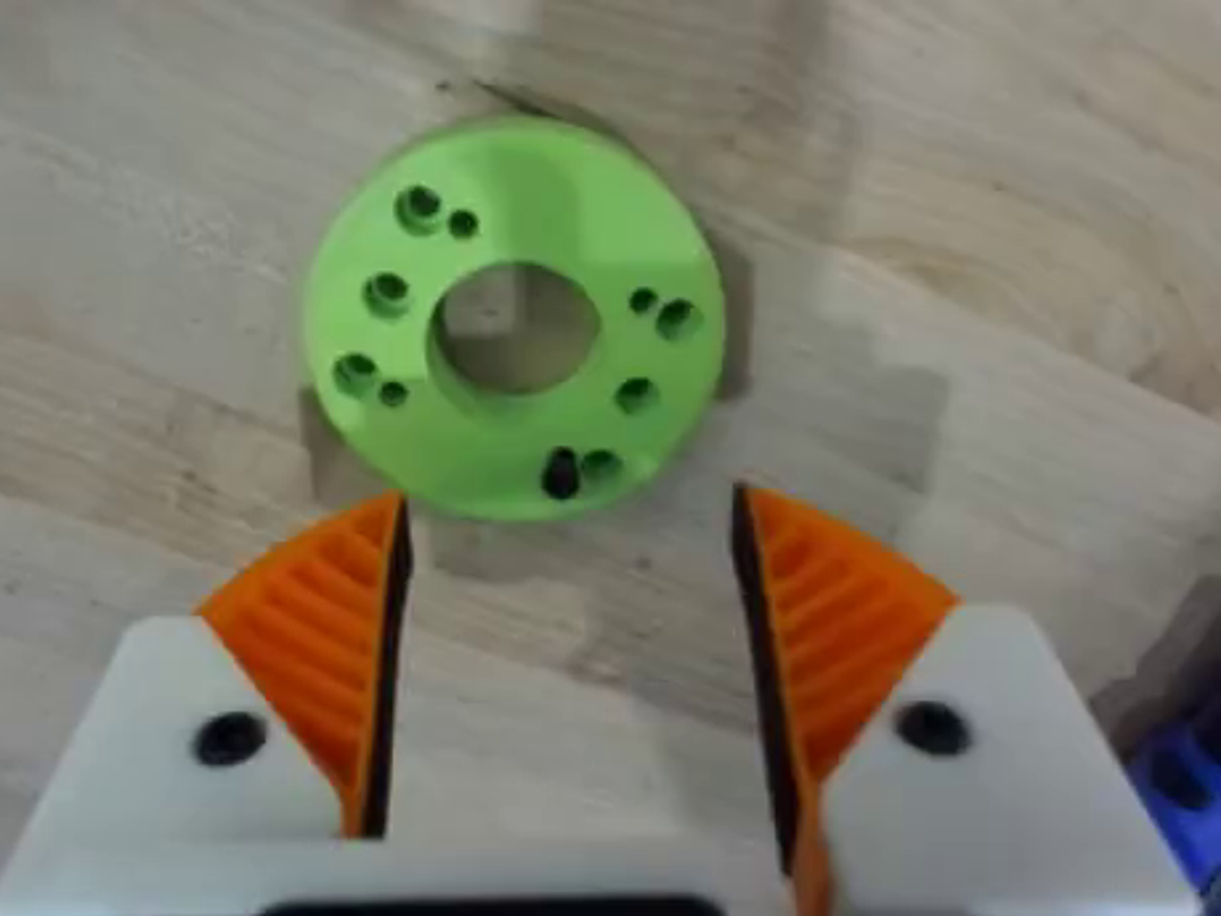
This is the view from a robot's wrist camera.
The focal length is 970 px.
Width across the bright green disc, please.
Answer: 8.6 cm
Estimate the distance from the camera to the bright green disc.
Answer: 18.8 cm
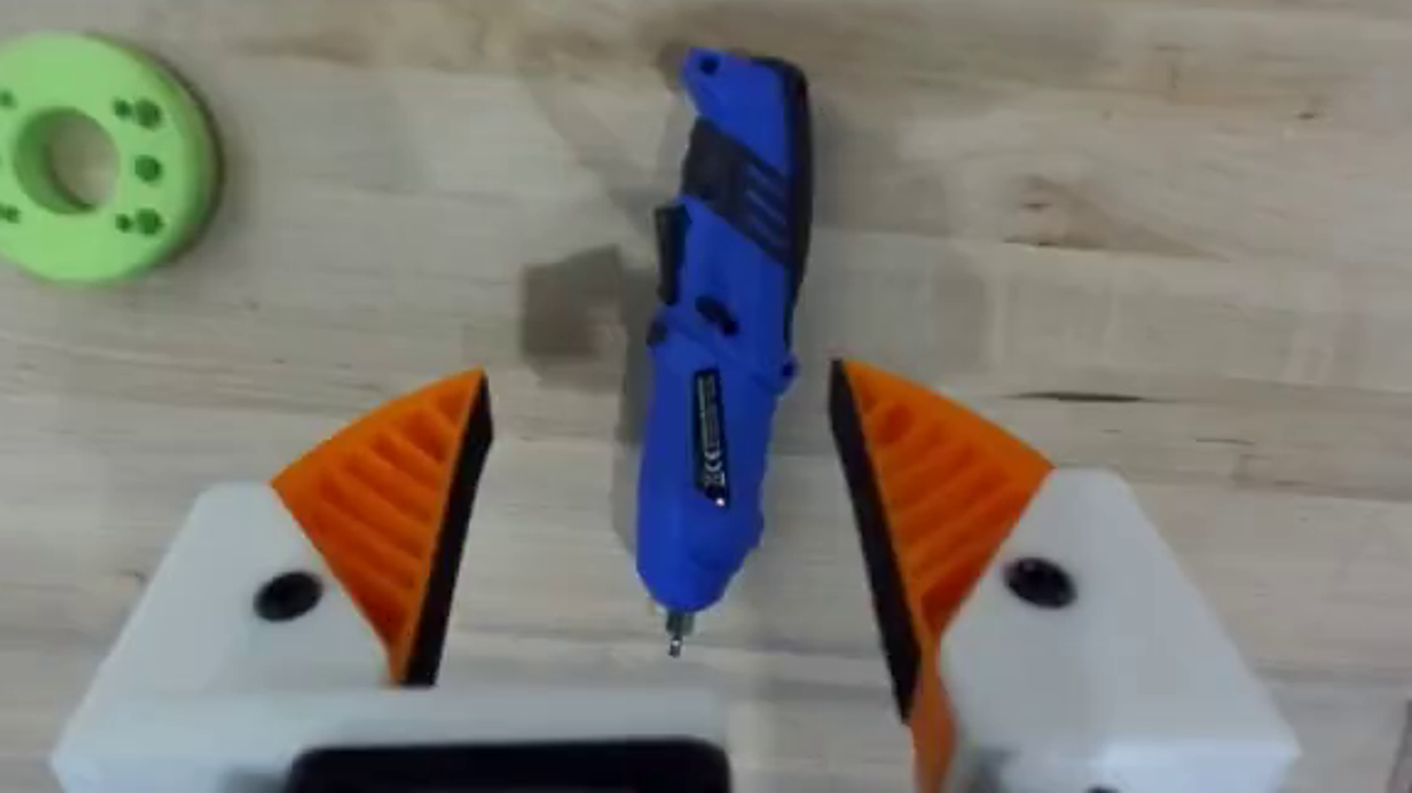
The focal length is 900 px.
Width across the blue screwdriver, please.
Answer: 5.0 cm
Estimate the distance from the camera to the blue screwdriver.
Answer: 30.3 cm
